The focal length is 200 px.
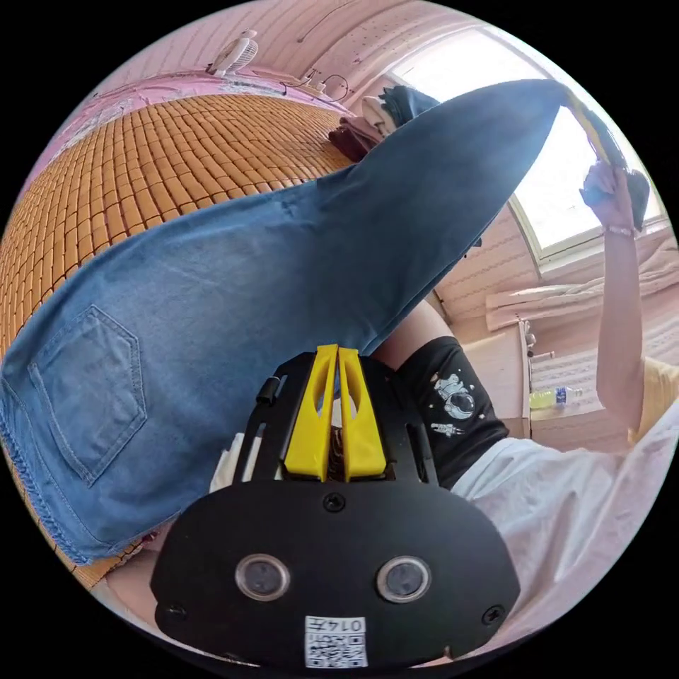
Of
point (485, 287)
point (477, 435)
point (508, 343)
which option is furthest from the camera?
point (485, 287)

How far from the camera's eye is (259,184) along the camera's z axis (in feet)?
0.84

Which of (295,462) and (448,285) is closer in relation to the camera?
(295,462)

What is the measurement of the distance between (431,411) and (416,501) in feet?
0.84

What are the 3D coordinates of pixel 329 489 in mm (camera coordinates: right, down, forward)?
(-3, 41, 49)

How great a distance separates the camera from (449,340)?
13.42 inches

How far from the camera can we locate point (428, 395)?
28.4cm

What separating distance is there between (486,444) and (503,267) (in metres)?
1.74

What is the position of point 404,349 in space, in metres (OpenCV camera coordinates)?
(0.117, 0.007, 0.360)

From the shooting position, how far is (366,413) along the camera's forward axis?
0.260 ft

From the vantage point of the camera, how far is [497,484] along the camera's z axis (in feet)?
0.48

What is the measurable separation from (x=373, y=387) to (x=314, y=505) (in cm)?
5.8

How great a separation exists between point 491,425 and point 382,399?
0.838ft

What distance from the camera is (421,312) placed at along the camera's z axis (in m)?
0.39

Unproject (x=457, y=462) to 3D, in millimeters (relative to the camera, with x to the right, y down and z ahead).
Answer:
(148, 149, 203)

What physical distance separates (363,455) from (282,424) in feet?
0.11

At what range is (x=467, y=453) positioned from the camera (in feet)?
0.68

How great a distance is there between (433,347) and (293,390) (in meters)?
0.30

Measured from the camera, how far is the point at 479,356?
1313mm

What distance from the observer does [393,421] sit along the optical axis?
0.07 metres

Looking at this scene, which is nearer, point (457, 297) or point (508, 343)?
point (508, 343)

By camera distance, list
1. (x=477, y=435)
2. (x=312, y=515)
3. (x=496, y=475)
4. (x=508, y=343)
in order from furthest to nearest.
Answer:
(x=508, y=343) → (x=477, y=435) → (x=496, y=475) → (x=312, y=515)
